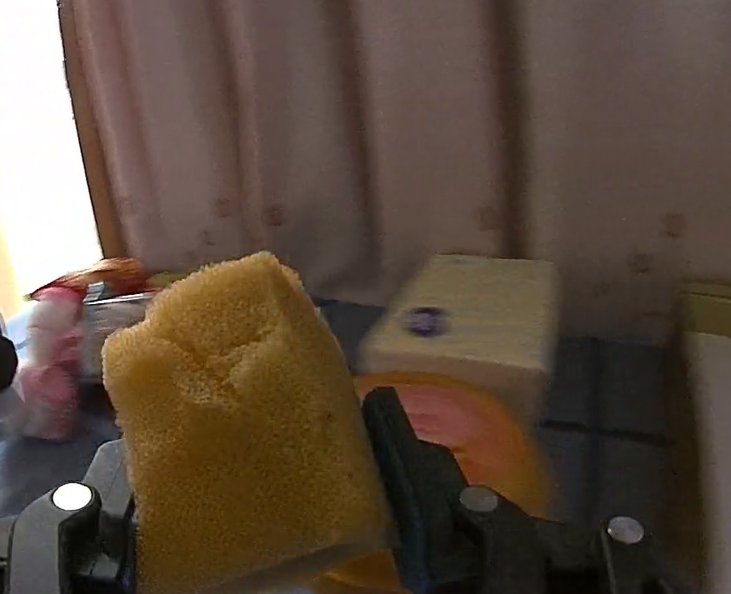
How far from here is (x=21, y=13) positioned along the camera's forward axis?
31.22 inches

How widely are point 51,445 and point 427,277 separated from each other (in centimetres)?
24.9

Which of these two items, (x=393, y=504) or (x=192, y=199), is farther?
(x=192, y=199)

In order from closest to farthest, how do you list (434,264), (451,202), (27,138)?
(434,264)
(451,202)
(27,138)

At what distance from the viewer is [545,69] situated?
0.29m

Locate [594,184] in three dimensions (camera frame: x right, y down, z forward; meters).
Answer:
(0.158, -0.072, 0.318)

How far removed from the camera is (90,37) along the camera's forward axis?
0.35 metres

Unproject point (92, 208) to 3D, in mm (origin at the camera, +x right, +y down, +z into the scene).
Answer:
(-329, -107, 554)

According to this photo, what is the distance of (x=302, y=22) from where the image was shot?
0.32 meters

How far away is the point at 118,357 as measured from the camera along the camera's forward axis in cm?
8.5

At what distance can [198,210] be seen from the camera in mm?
435

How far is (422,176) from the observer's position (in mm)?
355

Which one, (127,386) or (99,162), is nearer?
(127,386)

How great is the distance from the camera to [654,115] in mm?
276

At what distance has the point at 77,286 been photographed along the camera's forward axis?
1.017 ft

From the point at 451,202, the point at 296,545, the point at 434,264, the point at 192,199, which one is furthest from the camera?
the point at 192,199

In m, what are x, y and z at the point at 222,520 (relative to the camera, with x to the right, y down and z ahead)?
(-0.022, 0.036, 0.075)

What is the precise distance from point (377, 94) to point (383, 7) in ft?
0.20

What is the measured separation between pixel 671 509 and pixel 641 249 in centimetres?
20.2

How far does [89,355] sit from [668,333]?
39.7cm

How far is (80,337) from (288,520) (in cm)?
26.3

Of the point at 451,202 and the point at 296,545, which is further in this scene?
the point at 451,202

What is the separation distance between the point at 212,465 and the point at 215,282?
0.03 metres
